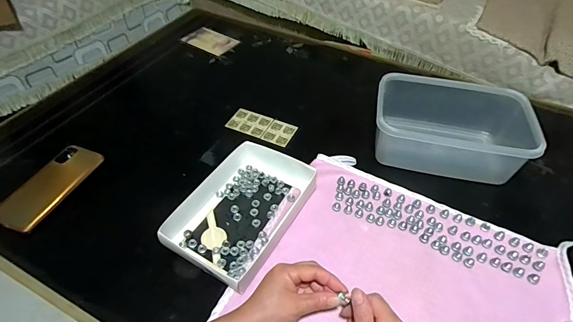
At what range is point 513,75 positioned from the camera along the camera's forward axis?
1.080 meters

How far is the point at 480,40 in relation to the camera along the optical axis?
3.554 ft

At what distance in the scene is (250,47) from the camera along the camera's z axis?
0.832 metres

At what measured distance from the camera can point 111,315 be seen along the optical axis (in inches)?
15.98

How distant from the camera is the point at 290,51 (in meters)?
0.832

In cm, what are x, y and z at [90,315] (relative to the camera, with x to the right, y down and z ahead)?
(-23.4, 18.4, 39.9)

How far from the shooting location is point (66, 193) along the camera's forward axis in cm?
50.6

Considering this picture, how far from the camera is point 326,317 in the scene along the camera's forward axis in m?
0.404

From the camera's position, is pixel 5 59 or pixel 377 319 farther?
pixel 5 59

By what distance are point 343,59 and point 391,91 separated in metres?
0.209

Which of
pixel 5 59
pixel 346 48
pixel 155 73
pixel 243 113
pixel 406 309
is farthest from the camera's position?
pixel 346 48

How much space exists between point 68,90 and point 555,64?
127.9 centimetres

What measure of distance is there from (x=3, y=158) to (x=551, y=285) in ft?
2.674

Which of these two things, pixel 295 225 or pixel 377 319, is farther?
pixel 295 225

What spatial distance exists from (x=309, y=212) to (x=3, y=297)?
2.559 feet

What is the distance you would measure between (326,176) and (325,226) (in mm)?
88

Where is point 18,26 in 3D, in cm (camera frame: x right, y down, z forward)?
(-69.6, -34.9, 90.1)

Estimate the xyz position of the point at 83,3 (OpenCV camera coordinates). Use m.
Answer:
(-0.620, -0.478, 1.062)

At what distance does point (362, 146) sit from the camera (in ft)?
2.041

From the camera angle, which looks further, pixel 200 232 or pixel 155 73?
pixel 155 73

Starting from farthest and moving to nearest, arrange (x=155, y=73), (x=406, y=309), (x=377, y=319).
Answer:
1. (x=155, y=73)
2. (x=406, y=309)
3. (x=377, y=319)

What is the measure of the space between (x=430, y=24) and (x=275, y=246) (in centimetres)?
98.3

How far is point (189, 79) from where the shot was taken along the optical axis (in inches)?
28.39
